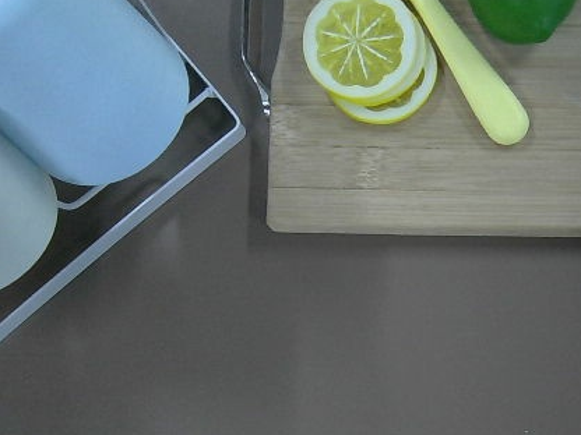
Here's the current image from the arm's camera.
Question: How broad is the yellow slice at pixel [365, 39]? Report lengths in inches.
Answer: 2.5 inches

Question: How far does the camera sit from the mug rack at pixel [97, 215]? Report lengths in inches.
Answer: 13.8 inches

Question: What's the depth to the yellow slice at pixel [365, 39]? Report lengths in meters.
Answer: 0.325 meters

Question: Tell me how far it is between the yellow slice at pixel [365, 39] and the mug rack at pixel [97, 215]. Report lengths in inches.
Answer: 6.7 inches

